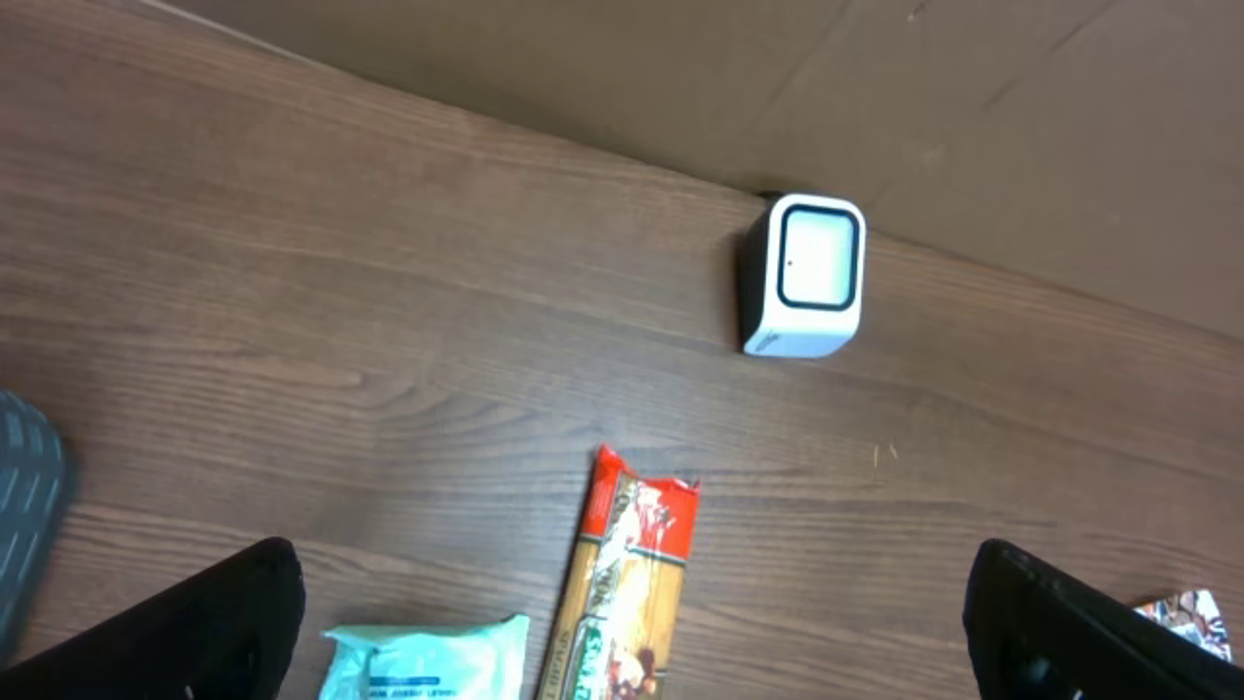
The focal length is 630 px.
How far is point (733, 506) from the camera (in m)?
0.520
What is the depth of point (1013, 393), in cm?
62.8
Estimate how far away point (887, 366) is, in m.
0.599
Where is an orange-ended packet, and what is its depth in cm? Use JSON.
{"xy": [607, 662], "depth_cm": 42.8}
